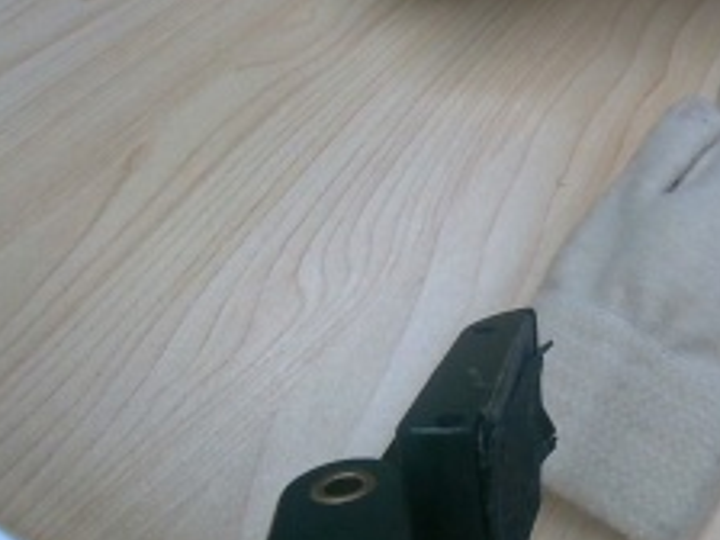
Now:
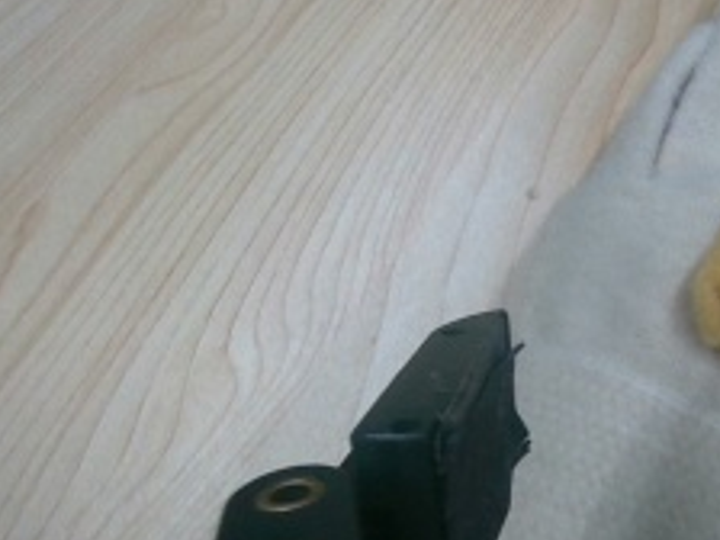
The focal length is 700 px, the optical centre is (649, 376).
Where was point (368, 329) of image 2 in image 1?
[417, 270]
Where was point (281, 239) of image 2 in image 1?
[349, 193]
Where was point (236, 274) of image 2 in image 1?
[309, 217]
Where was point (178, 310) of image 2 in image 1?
[257, 239]
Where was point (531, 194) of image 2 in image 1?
[559, 181]
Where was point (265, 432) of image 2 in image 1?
[324, 341]
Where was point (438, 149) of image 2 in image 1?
[485, 139]
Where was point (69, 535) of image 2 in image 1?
[149, 407]
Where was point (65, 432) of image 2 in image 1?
[153, 325]
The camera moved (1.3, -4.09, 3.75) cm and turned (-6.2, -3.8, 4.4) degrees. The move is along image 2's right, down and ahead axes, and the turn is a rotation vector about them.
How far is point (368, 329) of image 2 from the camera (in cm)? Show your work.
Same point in image 1: (417, 270)
Lens distortion: small
Without the rotation = (417, 270) rotated by (6.2, 3.8, -4.4) degrees = (453, 210)
Shift in y = 210 − 329 = -119 px
Pixels from centre = 210 − 376 = -166 px
Depth = (focal length × move down − pixels from centre × move ahead) ÷ shift = (700 × (-4.09) − (-166) × 3.75) ÷ (-119) = (-2863 − (-622.5)) ÷ (-119) = -2240.5 ÷ (-119) = 18.8 cm
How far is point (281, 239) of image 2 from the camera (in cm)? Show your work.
Same point in image 1: (349, 193)
Lens distortion: small
Without the rotation = (349, 193) rotated by (6.2, 3.8, -4.4) degrees = (378, 138)
Shift in y = 138 − 239 = -101 px
Pixels from centre = 138 − 376 = -238 px
Depth = (focal length × move down − pixels from centre × move ahead) ÷ shift = (700 × (-4.09) − (-238) × 3.75) ÷ (-101) = (-2863 − (-892.5)) ÷ (-101) = -1970.5 ÷ (-101) = 19.5 cm
